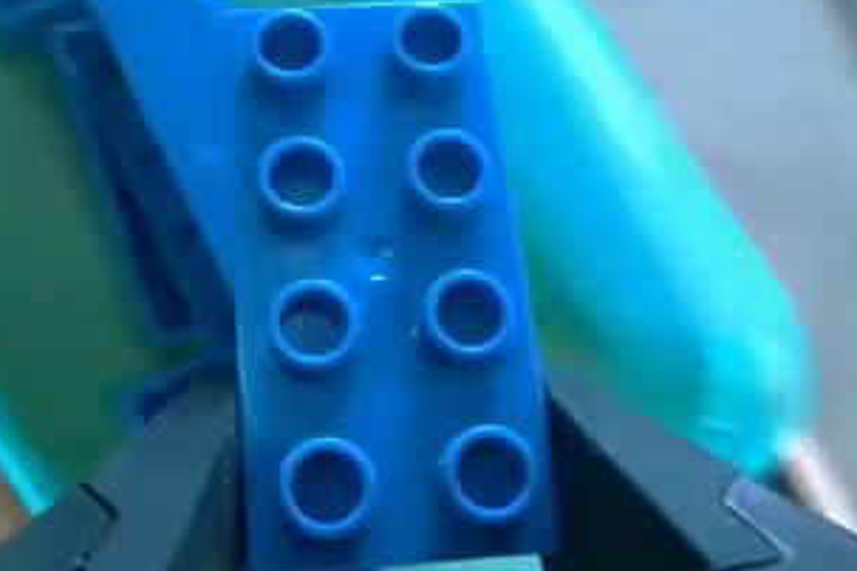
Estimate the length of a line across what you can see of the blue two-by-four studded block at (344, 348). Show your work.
True size ≈ 5.9 cm
Edges: (286, 10), (382, 564)
Size in the image = √((382 - 286)² + (564 - 10)²) = 562 px
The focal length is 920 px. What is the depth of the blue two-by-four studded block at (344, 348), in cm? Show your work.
Distance from the camera = focal length × true size / size in the image = 920 × 5.9 / 562 = 9.7 cm
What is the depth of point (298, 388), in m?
0.09
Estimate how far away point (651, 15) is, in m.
1.31
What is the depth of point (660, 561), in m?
0.07
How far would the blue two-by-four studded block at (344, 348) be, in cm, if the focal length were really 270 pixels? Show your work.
Distance from the camera = focal length × true size / size in the image = 270 × 5.9 / 562 = 2.8 cm
